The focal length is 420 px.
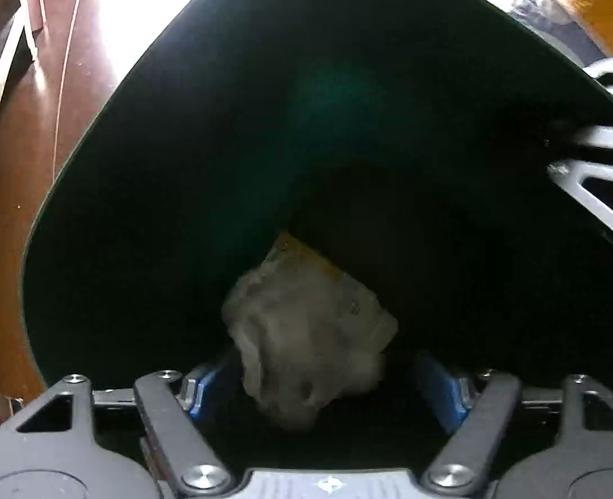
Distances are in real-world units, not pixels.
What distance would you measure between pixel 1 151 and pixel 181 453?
21.93 inches

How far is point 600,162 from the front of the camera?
101 millimetres

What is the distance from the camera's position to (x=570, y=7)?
212 millimetres

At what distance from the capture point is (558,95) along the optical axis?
118 millimetres

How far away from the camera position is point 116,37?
57.7cm

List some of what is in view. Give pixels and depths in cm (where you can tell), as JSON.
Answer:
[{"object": "crumpled grey-white paper wad", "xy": [304, 326]}, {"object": "dark green bin", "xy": [108, 130], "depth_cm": 13.7}, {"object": "yellow packet", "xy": [310, 254]}]

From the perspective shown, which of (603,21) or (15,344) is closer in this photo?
(603,21)

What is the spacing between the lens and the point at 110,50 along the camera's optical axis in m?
0.56

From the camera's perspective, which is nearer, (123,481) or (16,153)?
(123,481)

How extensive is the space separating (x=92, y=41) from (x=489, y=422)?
2.397 ft

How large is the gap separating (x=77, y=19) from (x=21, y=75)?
16.8 cm

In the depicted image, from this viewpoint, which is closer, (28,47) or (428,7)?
(428,7)

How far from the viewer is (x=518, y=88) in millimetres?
130

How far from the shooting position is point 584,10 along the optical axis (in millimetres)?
205

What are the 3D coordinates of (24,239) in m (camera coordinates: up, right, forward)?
(0.011, -0.319, 0.396)

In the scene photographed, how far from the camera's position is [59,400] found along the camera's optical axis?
0.266 ft

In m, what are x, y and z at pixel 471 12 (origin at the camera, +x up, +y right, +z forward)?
(0.080, 0.054, 0.116)

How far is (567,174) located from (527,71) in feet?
0.14
